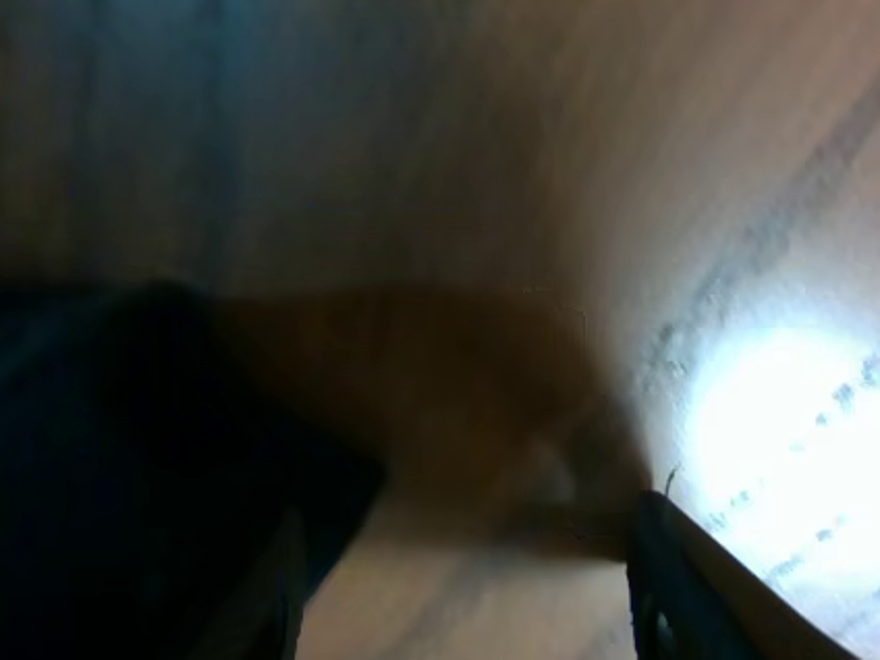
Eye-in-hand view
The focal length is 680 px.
### what move, relative to the hand itself, reaches the dark garment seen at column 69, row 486
Use millimeters.
Left by 54mm; up by 10mm; forward by 1mm

